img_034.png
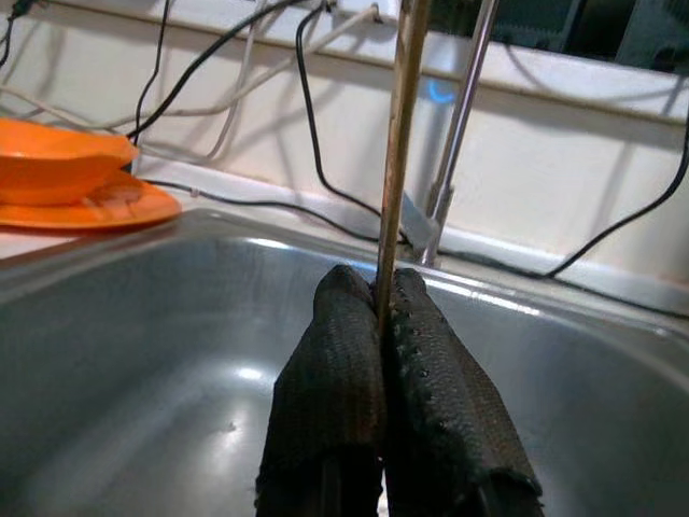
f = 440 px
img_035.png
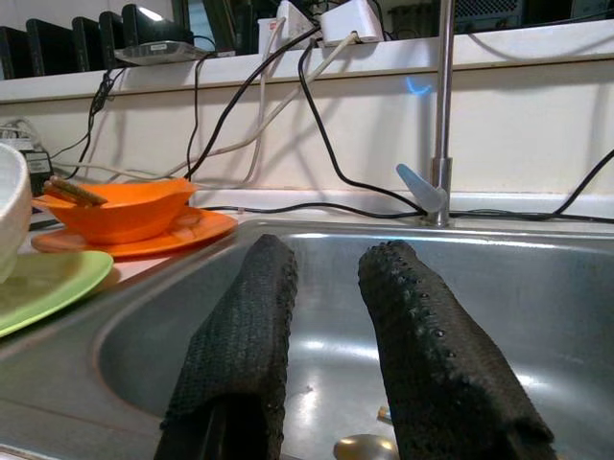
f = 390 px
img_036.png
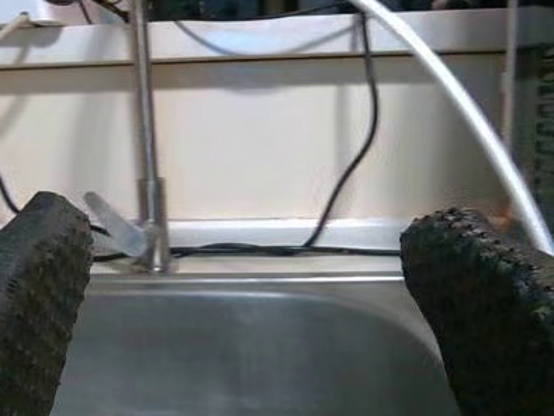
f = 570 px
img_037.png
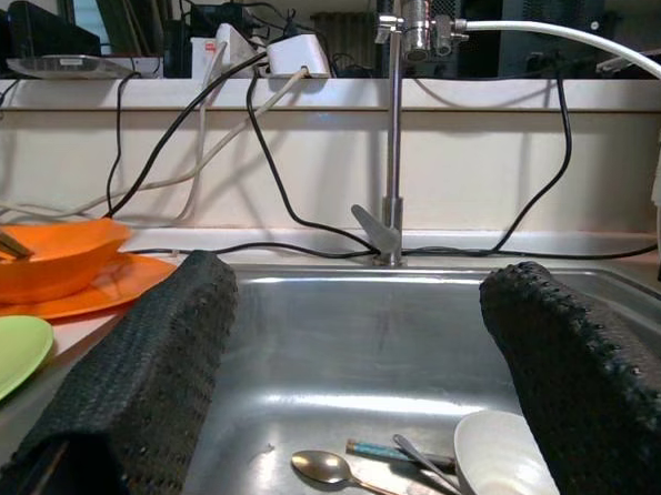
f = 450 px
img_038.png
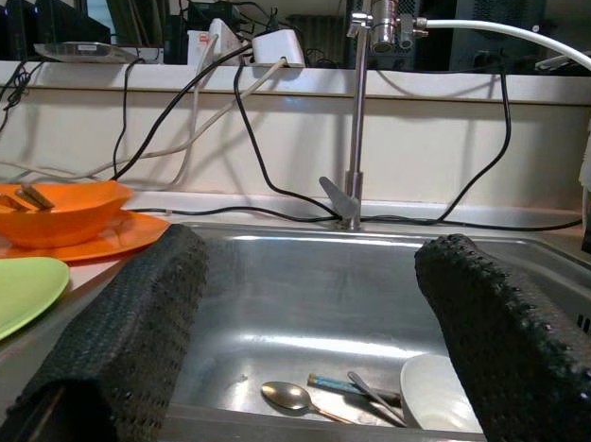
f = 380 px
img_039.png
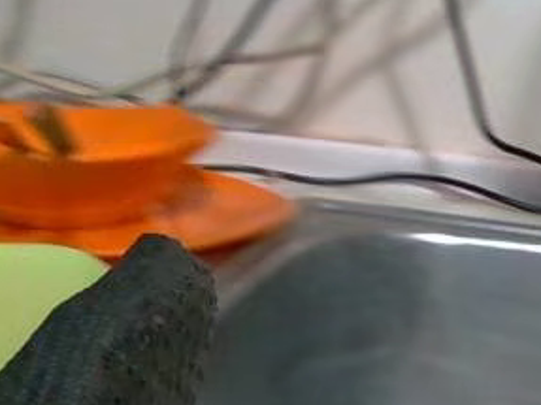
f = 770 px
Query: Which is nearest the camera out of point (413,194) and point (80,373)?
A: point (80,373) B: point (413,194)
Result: A
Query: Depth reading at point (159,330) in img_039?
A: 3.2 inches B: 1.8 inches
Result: A
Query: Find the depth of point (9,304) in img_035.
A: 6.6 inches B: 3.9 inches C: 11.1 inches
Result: C
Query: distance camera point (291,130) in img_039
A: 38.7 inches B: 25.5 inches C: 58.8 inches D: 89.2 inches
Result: B
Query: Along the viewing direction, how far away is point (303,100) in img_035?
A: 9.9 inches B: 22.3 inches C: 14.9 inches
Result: B
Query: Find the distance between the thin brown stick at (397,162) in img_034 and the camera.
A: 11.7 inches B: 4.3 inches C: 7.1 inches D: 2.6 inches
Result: D
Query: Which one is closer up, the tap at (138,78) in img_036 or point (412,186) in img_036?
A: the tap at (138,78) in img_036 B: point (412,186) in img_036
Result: A
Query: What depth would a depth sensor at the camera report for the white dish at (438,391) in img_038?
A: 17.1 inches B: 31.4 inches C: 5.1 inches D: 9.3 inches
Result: A
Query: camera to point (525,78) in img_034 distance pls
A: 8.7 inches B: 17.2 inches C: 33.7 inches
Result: B
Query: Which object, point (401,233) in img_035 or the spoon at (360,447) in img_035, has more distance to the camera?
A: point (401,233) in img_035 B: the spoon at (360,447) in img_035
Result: A
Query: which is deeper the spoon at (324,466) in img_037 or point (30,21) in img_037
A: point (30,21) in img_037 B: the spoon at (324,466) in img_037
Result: A
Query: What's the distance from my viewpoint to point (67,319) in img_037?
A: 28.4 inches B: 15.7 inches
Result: B
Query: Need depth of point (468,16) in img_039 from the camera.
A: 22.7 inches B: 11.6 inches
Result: A
